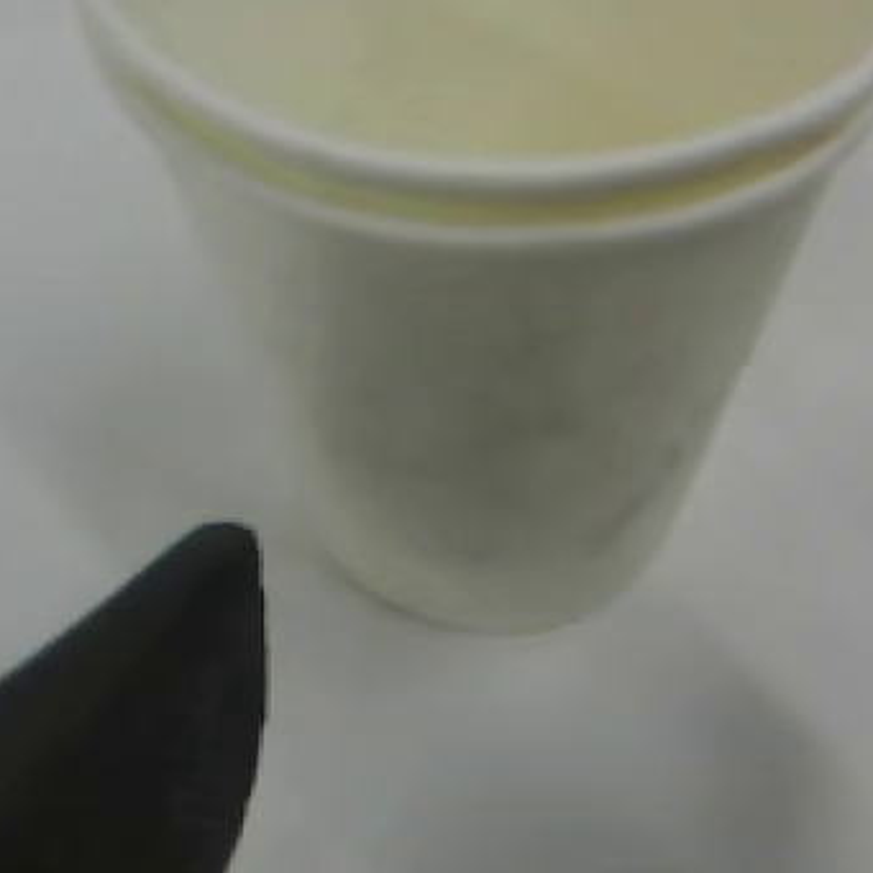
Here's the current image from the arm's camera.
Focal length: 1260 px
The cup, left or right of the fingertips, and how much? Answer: 0.5 inches to the left
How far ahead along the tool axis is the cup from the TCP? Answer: 1.7 inches
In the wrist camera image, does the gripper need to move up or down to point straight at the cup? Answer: Up
